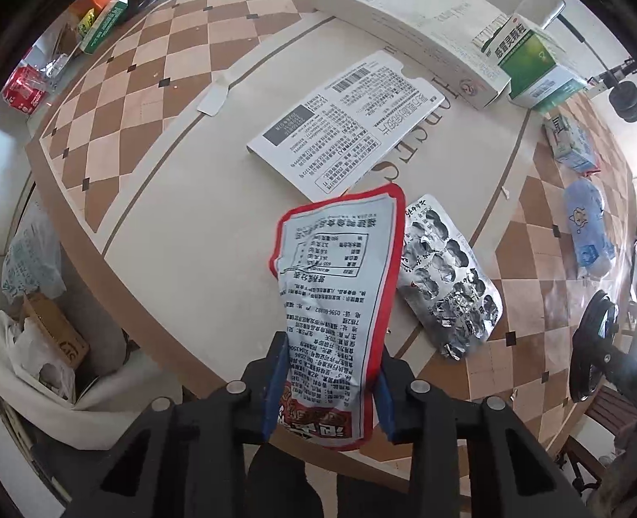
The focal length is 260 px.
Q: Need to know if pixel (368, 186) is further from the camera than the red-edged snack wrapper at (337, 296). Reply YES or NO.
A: YES.
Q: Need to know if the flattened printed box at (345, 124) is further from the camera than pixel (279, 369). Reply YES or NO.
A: YES.
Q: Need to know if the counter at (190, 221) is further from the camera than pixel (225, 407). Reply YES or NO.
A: YES.
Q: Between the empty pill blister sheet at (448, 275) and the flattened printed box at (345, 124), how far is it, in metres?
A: Approximately 0.130 metres.
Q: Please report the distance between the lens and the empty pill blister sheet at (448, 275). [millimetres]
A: Approximately 166 millimetres.
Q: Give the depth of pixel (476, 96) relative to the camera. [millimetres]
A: Approximately 171 millimetres.
